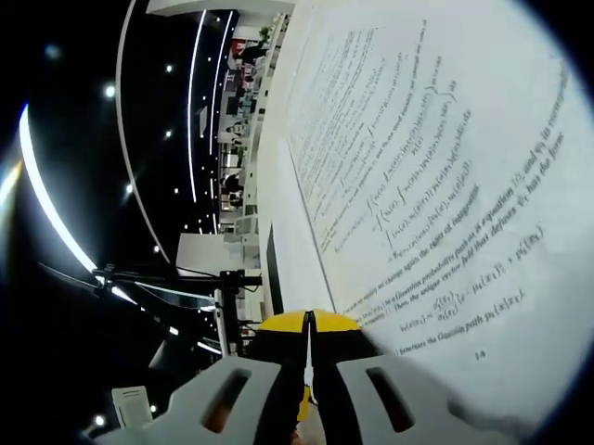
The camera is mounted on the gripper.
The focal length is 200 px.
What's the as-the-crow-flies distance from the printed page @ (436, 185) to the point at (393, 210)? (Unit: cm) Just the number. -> 2.1
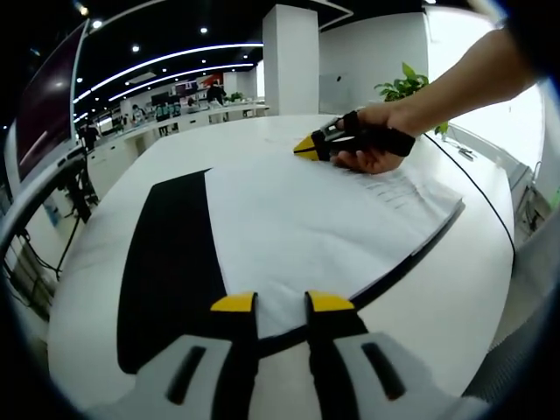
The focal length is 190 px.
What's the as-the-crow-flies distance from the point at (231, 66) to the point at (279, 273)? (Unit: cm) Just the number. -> 729.3
